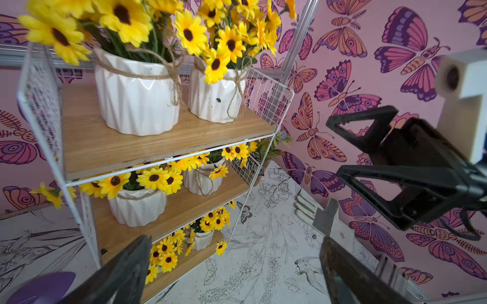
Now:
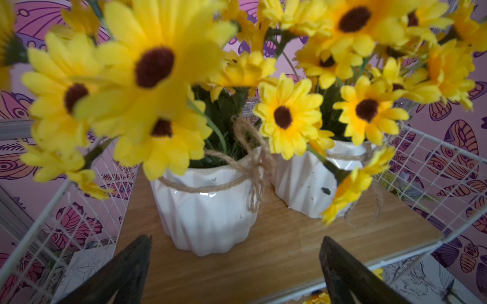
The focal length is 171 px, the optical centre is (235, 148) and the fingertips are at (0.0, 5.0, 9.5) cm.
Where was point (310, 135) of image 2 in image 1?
[201, 46]
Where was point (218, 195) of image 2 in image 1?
[154, 83]
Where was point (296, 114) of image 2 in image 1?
[195, 35]
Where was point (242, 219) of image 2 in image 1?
[168, 107]
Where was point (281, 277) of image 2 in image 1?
[194, 142]
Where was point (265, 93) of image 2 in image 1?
[178, 16]
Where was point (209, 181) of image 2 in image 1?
[147, 69]
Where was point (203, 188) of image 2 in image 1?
[143, 75]
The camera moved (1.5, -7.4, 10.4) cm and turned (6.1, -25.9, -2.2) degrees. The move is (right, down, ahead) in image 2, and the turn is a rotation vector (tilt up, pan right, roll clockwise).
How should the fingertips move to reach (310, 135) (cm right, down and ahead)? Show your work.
In image 1: (201, 46)
Lens distortion: small, but non-square pixels can throw off triangulation
Estimated depth: about 9.9 cm
Right of the camera = (x - centre x) * depth / focal length = (310 - 235) * 9.9 / 171 = 4.3 cm
Down from the camera = (y - centre y) * depth / focal length = (135 - 148) * 9.9 / 171 = -0.8 cm
Offset = (right, down, depth) - fingertips = (4.3, -0.8, 9.9) - (0.0, 5.0, 9.5) = (4.3, -5.8, 0.4) cm
Is that point where the fingertips would close? no
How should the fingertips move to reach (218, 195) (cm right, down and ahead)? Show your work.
In image 1: (154, 83)
Lens distortion: small, but non-square pixels can throw off triangulation
Estimated depth: about 10.5 cm
Right of the camera: about -1.0 cm
Down from the camera: about 2.7 cm
Offset = (right, down, depth) - fingertips = (-1.0, 2.7, 10.5) - (0.0, 5.0, 9.5) = (-1.0, -2.3, 1.0) cm
Is that point where the fingertips would close? no
